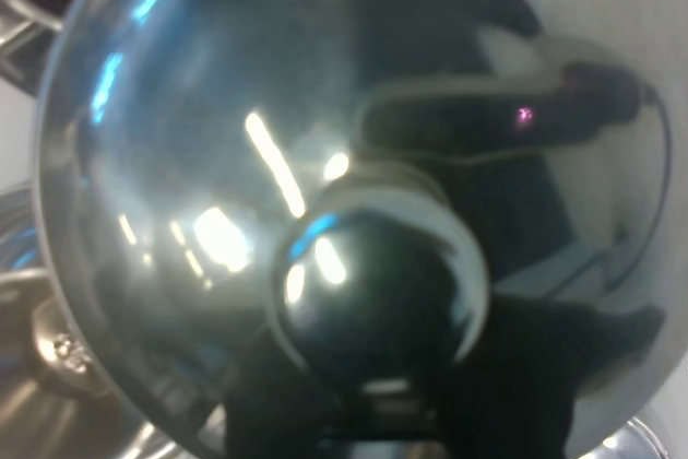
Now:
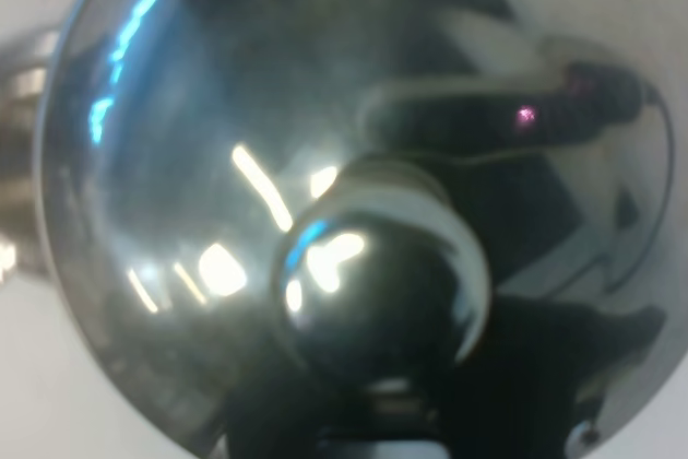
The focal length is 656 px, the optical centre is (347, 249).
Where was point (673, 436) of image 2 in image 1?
out of view
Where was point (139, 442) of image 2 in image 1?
out of view
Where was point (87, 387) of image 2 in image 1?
out of view
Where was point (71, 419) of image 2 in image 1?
out of view
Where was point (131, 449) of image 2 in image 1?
out of view
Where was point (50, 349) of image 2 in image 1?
out of view
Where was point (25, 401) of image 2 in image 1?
out of view
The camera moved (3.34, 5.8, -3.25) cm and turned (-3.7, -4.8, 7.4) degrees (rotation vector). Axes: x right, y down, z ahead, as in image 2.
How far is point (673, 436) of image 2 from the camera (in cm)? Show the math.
Same point in image 1: out of view, so can't triangulate
Estimated depth ≈ 28.7 cm
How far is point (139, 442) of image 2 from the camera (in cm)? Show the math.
Same point in image 1: out of view, so can't triangulate
Estimated depth ≈ 26.4 cm
